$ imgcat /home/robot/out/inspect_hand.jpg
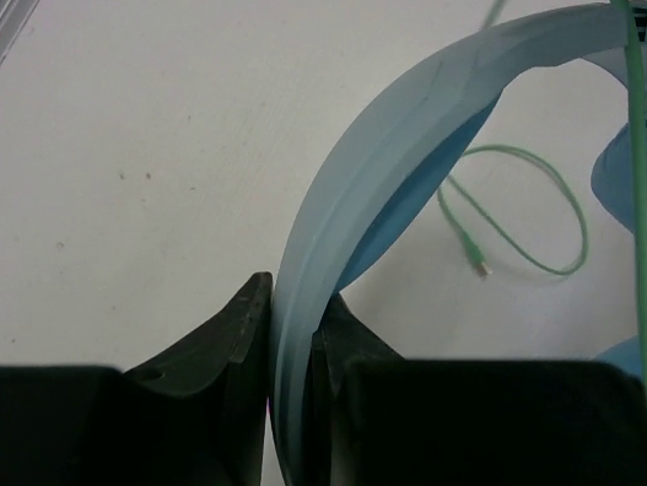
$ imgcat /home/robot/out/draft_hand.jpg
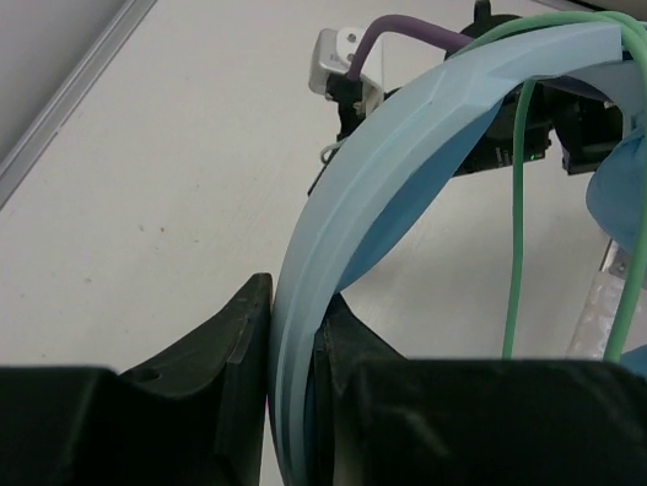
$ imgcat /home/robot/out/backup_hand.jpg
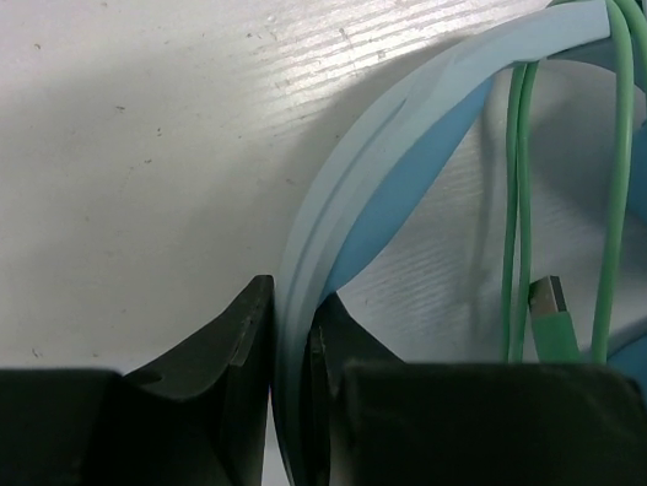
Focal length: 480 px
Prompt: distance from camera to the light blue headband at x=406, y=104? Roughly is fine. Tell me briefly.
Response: Approximately 108 millimeters.

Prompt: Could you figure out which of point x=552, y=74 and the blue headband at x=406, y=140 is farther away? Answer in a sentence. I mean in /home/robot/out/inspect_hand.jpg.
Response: Point x=552, y=74 is the more distant one.

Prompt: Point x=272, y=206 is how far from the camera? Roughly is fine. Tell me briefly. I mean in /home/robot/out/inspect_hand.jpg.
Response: Approximately 448 millimeters.

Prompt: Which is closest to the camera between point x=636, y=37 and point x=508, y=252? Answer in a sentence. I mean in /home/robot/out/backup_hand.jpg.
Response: Pretty sure it's point x=636, y=37.

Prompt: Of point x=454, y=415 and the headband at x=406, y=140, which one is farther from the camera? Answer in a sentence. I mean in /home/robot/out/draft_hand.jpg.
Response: It's the headband at x=406, y=140.

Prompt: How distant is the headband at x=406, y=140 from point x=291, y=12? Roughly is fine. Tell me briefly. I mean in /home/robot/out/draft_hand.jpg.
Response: Around 662 millimeters, point to point.

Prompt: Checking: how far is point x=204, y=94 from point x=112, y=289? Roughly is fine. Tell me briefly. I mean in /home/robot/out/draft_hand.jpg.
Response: Roughly 286 millimeters in a straight line.

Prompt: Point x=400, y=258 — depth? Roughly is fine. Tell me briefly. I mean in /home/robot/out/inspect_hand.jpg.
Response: Roughly 436 millimeters from the viewpoint.

